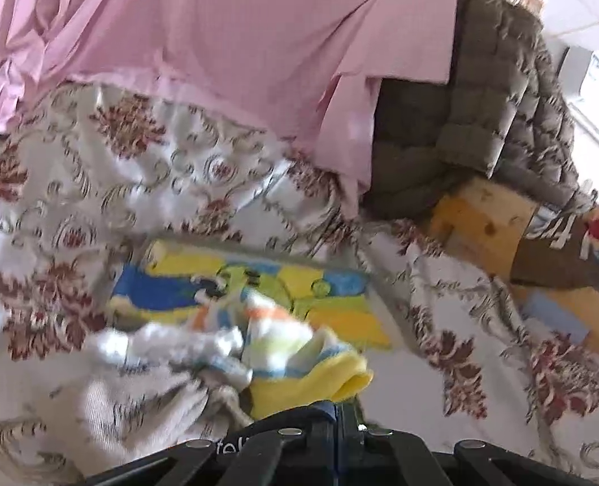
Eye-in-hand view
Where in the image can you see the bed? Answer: (173, 188)
